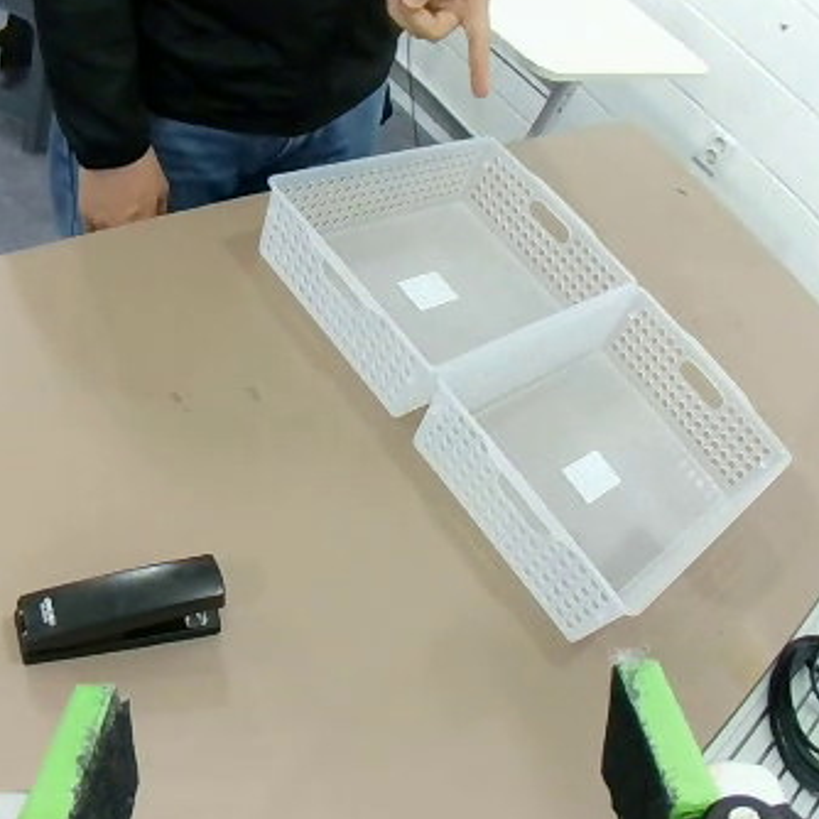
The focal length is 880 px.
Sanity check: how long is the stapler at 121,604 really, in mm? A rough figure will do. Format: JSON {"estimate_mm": 116}
